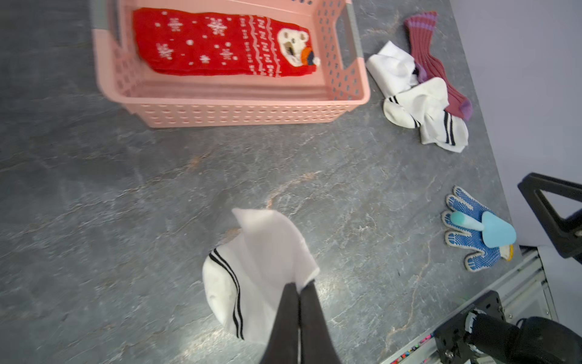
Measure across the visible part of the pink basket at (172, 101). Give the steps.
True size: about 29.7 cm
Edge pixels: (95, 63), (364, 63)
Size in pixels = 364 - 95 = 269 px
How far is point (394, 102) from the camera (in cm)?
39.3
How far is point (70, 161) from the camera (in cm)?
22.5
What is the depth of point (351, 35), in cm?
28.9
